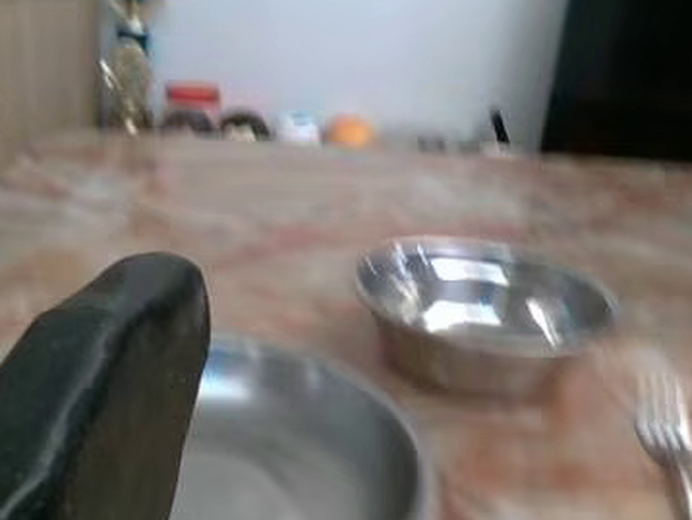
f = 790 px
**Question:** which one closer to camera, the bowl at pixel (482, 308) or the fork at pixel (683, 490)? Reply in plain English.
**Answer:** Between the fork at pixel (683, 490) and the bowl at pixel (482, 308), the nearer to the camera turns out to be the fork.

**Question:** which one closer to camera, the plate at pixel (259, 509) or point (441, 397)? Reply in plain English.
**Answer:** Between point (441, 397) and the plate at pixel (259, 509), the nearer to the camera turns out to be the plate at pixel (259, 509).

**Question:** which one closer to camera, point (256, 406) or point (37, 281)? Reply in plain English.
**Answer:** Between point (37, 281) and point (256, 406), the nearer to the camera turns out to be point (256, 406).

